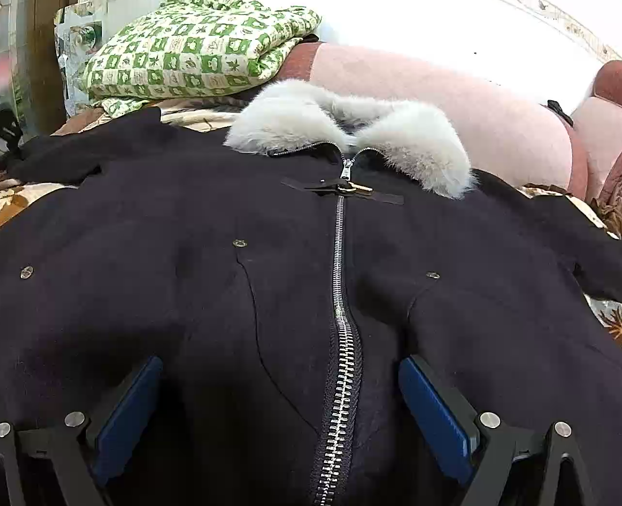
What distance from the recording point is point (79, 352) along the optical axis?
3.49 inches

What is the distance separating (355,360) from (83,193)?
249 millimetres

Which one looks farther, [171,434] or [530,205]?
[530,205]

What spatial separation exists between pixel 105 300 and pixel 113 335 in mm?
20

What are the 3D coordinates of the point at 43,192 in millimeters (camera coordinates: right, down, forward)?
(-335, -86, 259)

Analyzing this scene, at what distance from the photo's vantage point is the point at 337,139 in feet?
1.212

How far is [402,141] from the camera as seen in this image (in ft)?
1.125

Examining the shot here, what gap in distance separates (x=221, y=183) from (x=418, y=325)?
0.206 meters

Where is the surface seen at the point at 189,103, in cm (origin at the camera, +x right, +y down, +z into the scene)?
(-26.0, -33.6, 56.2)

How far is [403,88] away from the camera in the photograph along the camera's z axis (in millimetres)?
512

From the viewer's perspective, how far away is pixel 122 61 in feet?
1.551

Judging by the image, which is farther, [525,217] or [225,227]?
[525,217]

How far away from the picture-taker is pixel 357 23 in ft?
2.148

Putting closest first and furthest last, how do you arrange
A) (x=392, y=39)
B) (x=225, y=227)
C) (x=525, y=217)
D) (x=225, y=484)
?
1. (x=225, y=484)
2. (x=225, y=227)
3. (x=525, y=217)
4. (x=392, y=39)

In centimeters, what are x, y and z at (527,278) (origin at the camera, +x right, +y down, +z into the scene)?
(18.0, 1.7, 19.8)

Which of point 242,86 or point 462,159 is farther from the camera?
point 242,86

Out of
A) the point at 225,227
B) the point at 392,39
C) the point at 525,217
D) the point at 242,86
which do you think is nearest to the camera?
the point at 225,227

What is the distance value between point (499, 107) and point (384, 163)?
16.24 inches

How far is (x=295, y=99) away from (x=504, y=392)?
0.434 metres

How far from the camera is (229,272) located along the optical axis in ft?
0.484

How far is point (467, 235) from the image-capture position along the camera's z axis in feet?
0.809

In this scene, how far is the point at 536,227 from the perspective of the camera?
0.892 ft

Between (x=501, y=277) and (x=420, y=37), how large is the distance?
0.796 m
